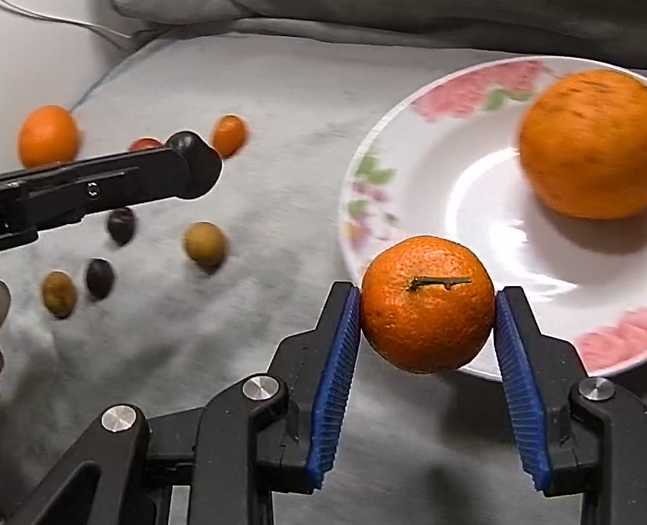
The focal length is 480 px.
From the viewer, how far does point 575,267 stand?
0.185m

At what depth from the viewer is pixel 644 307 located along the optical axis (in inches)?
5.83

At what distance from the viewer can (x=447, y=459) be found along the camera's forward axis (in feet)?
0.542

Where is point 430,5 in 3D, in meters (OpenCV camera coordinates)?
(0.068, -0.174, 0.283)

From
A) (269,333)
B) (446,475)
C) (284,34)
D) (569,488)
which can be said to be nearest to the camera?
(569,488)

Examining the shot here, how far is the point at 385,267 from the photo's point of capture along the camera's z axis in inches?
4.77

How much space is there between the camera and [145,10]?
1.437ft

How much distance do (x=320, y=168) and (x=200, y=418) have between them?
218 millimetres

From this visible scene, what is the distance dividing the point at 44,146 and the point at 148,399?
285 millimetres

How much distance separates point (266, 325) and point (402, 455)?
0.303ft

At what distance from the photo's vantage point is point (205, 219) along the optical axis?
0.293 m

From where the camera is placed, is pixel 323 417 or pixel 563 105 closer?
pixel 323 417

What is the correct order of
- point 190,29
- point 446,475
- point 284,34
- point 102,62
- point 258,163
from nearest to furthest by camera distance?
1. point 446,475
2. point 258,163
3. point 284,34
4. point 190,29
5. point 102,62

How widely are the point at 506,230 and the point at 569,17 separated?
5.80 inches

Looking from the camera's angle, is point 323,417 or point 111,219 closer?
point 323,417

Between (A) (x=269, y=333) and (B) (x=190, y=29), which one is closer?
(A) (x=269, y=333)

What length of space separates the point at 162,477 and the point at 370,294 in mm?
68

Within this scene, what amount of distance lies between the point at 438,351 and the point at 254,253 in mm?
165

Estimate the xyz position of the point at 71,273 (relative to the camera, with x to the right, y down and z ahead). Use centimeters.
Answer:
(-18.5, 1.5, 31.4)

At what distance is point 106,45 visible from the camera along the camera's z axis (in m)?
0.491

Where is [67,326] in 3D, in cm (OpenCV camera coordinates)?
(-17.2, 4.9, 28.5)

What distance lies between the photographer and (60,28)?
0.438 metres

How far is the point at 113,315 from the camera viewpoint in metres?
0.275
